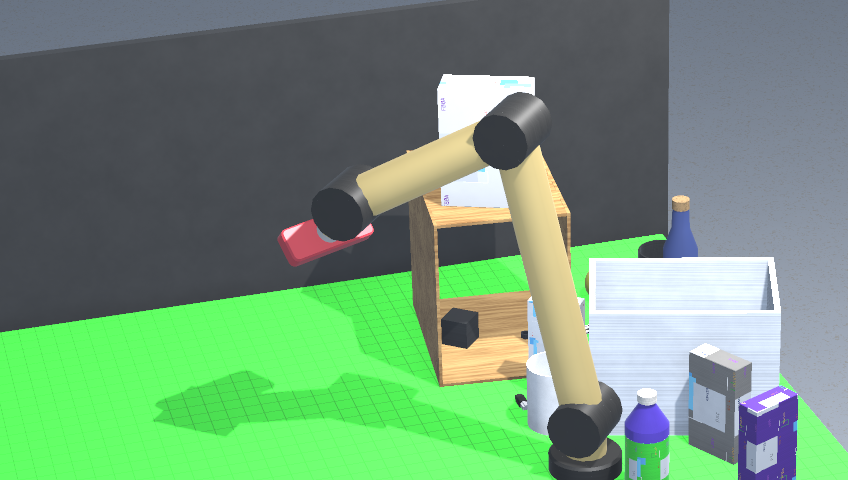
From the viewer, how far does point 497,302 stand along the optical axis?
4447 mm

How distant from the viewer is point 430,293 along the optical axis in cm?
418.7

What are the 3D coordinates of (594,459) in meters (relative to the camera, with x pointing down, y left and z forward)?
(0.341, -0.265, 3.879)

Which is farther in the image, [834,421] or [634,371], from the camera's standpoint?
[834,421]

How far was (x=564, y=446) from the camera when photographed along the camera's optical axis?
12.672ft

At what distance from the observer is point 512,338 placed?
432.1 centimetres

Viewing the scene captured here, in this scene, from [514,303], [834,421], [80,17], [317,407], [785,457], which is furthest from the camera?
[80,17]

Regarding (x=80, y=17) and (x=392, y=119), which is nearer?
(x=392, y=119)

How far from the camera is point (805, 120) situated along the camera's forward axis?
6.78 meters

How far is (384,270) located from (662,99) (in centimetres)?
59.8

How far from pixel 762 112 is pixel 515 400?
9.491 feet

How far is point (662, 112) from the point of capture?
4.59 m

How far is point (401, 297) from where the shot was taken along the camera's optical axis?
4491mm

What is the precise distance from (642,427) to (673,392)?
210 mm

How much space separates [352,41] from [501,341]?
0.59 m

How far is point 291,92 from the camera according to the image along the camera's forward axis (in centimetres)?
438.0

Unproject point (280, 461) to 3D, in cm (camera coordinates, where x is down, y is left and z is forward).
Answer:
(35.3, 22.9, 398.0)
